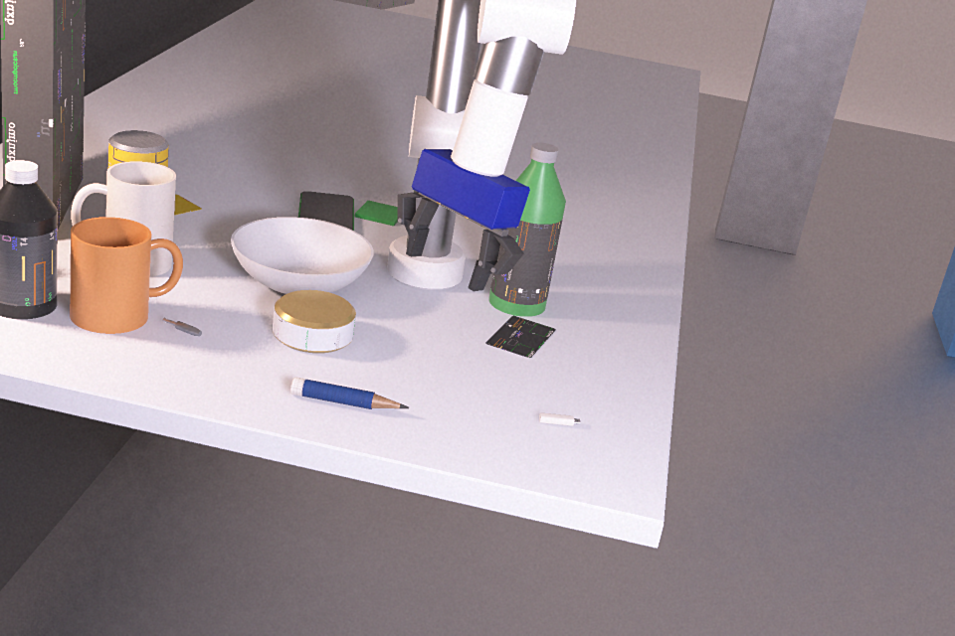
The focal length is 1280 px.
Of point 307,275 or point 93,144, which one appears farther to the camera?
point 93,144

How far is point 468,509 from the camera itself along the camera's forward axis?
254.0cm

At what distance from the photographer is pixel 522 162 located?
1.956m

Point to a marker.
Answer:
(341, 395)

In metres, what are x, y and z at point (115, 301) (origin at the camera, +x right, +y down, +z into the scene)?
(-0.360, -0.016, 1.275)

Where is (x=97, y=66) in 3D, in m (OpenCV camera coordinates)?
(-0.614, -0.408, 2.069)

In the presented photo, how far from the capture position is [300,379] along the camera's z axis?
1.231 metres

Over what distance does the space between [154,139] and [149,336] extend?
276mm

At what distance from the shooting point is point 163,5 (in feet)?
7.495

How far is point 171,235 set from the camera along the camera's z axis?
1.424 meters

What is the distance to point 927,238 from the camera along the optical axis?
441.0 centimetres

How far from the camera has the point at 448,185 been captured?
1.151 metres

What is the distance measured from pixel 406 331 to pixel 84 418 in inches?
45.06

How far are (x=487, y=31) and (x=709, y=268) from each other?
2862mm

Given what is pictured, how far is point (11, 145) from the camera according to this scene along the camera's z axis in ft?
4.614

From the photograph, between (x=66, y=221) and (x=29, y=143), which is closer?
(x=29, y=143)

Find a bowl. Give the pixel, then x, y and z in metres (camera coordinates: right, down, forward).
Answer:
[300, 253], at (-0.208, -0.075, 1.504)

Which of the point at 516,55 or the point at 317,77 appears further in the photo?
the point at 317,77

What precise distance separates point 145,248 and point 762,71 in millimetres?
2912
